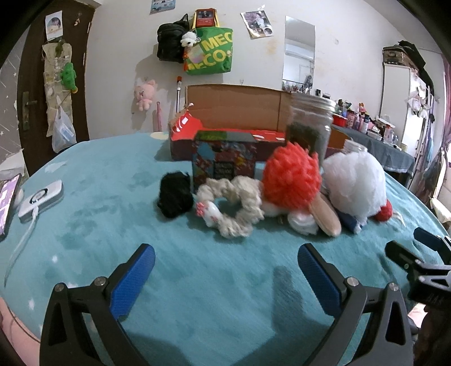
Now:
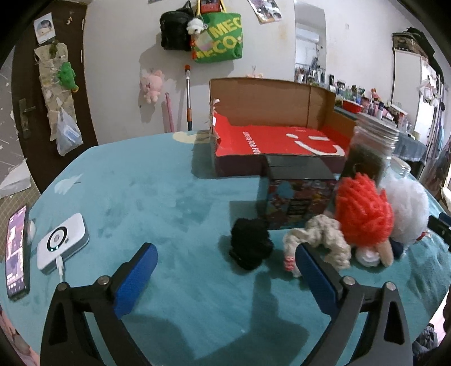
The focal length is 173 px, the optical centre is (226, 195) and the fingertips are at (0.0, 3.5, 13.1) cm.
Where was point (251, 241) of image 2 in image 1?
[168, 187]
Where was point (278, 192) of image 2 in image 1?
[200, 153]
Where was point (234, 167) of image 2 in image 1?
[187, 152]
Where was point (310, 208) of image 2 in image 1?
[236, 172]
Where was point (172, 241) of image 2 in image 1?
[120, 197]
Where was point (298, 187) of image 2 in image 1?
[218, 148]
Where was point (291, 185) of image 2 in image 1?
[210, 146]
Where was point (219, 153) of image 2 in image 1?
[174, 138]
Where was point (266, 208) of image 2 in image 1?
[194, 170]
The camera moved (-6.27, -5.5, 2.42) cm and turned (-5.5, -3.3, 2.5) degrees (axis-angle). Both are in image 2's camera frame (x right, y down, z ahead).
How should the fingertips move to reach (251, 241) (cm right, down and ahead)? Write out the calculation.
Match in image 1: (168, 187)
Lens distortion: small
Without the rotation = (168, 187) rotated by (5.5, 3.3, -2.5) degrees = (178, 173)
Shift in x = 178 − 251 = -73 px
Pixels from centre = 178 − 226 = -48 px
Depth = (focal length × move right − pixels from centre × move ahead) ÷ shift = (173 × (-6.27) − (-48) × 2.42) ÷ (-73) = (-1084.71 − (-116.16)) ÷ (-73) = -968.55 ÷ (-73) = 13.3 cm
Right of the camera = (x − centre x) × depth ÷ focal length = (251 − 226) × 13.3 ÷ 173 = 1.9 cm
Down from the camera = (y − centre y) × depth ÷ focal length = (241 − 195) × 13.3 ÷ 173 = 3.5 cm
Offset = (right, down, depth) − fingertips = (1.9, 3.5, 13.3) − (0.0, 3.5, 13.1) = (1.9, 0.0, 0.2) cm
Between the fingers? maybe
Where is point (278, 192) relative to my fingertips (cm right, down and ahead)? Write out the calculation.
Match in image 1: (200, 153)
Lens distortion: small
Without the rotation = (200, 153) rotated by (5.5, 3.3, -2.5) degrees = (207, 136)
Shift in x = 207 − 278 = -71 px
Pixels from centre = 207 − 226 = -19 px
Depth = (focal length × move right − pixels from centre × move ahead) ÷ shift = (173 × (-6.27) − (-19) × 2.42) ÷ (-71) = (-1084.71 − (-45.98)) ÷ (-71) = -1038.73 ÷ (-71) = 14.6 cm
Right of the camera ≈ 4.6 cm
Down from the camera ≈ -0.3 cm
Offset = (right, down, depth) − fingertips = (4.6, -0.3, 14.6) − (0.0, 3.5, 13.1) = (4.6, -3.8, 1.5) cm
Between the fingers? no
